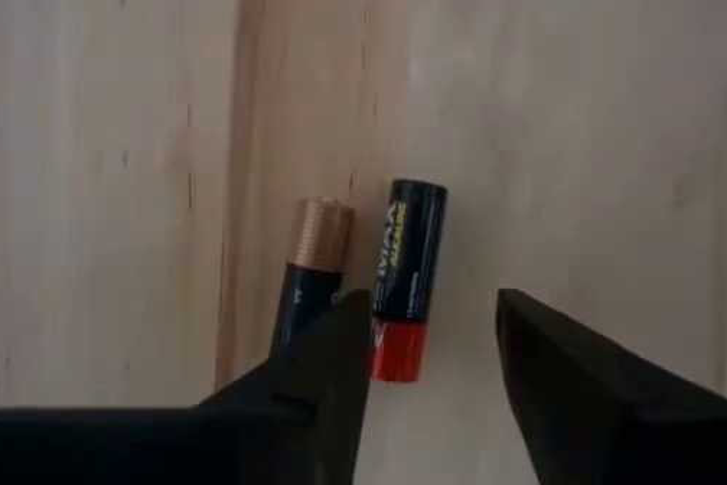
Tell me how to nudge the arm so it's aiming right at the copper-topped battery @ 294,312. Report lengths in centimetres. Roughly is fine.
Approximately 3 cm to the left and 0 cm down.
